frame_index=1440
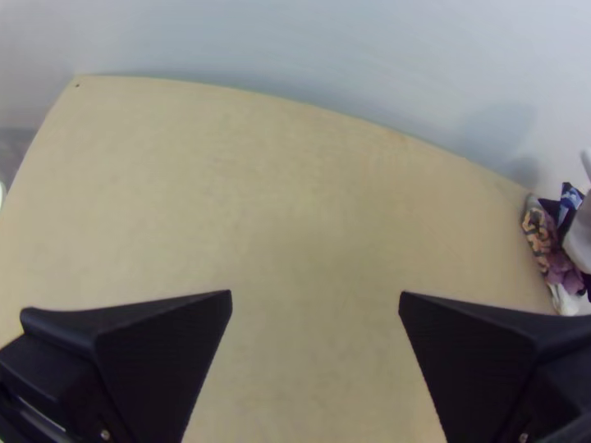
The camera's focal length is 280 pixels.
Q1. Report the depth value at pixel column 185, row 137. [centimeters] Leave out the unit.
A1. 34.7

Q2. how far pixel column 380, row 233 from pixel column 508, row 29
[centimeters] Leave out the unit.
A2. 40.6

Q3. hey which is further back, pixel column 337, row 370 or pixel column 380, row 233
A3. pixel column 380, row 233

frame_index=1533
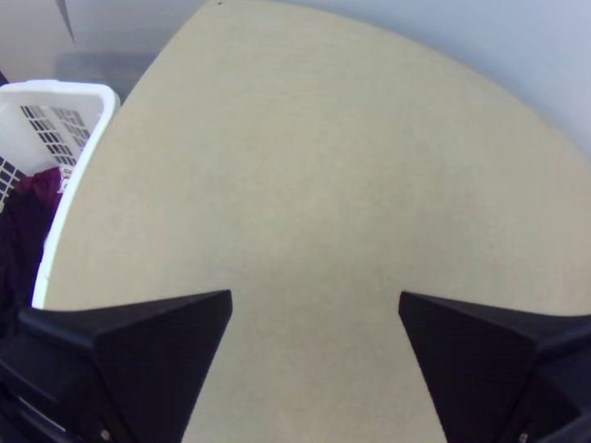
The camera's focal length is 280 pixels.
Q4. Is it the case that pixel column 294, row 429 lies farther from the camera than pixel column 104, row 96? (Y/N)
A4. N

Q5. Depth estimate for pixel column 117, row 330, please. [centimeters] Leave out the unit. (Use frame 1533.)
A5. 4.7

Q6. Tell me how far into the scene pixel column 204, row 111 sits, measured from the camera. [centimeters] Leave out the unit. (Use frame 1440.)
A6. 37.2

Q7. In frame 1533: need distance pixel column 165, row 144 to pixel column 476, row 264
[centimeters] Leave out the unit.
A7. 32.8

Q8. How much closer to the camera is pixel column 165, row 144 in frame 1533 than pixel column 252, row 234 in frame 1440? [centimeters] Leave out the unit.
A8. 7.7

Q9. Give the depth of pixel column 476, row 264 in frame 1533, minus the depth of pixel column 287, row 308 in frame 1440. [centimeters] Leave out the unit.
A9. -5.3

